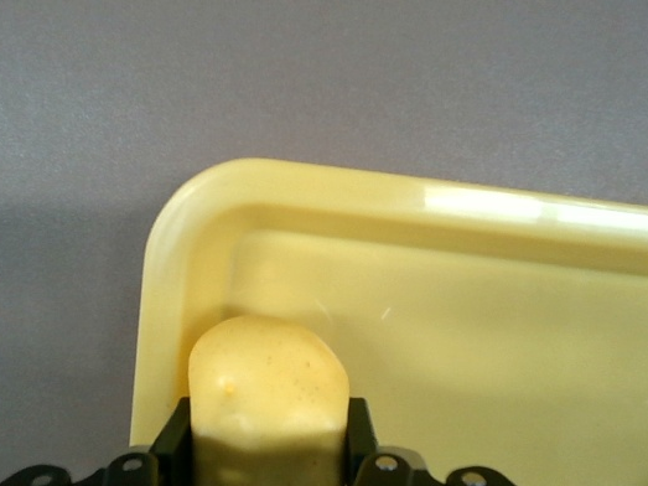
The tray at <171, 258> has a depth from the camera of 16.5 centimeters.
In camera coordinates, the potato at <270, 396> has a depth of 12.7 centimeters.
In camera coordinates, the spot at pixel <97, 381> has a depth of 18.5 centimeters.
The distance of the spot at pixel <67, 167> from the tray at <171, 258> is about 5.8 centimeters.
The spot at pixel <285, 27> has a depth from the camera of 17.8 centimeters.
From where the picture was taken, the spot at pixel <51, 79> is about 17.7 centimeters away.
The spot at pixel <67, 167> sits 17.9 centimeters from the camera.
Seen from the camera, the spot at pixel <68, 208> lies at a depth of 18.0 centimeters.
